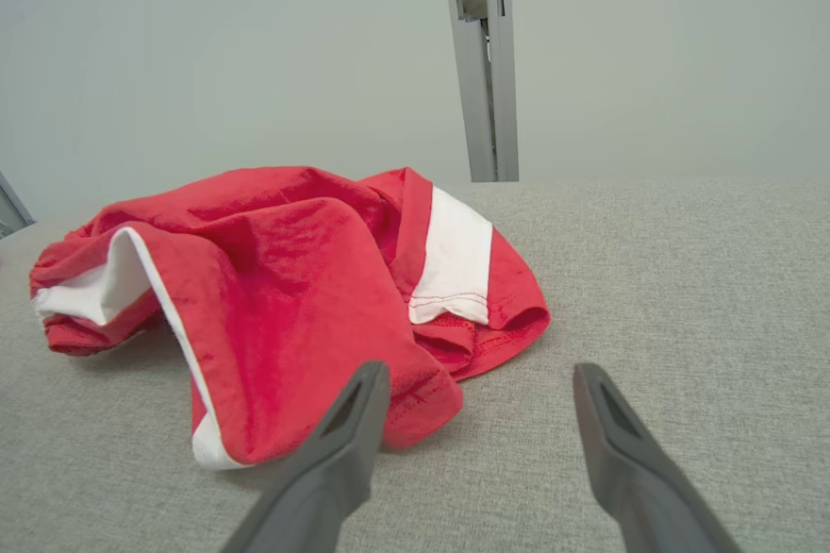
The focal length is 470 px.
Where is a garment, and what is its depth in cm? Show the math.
Position in the image: (285, 283)
Edge pixels: (47, 342), (537, 281)
Apparent span = √((537 - 47)² + (342 - 281)²) = 494 px
True span ≈ 25.5 cm
Depth = focal length × true span / apparent span = 470 × 25.5 / 494 = 24.3 cm
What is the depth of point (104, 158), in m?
0.794
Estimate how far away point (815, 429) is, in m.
0.176
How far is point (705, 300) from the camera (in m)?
0.238
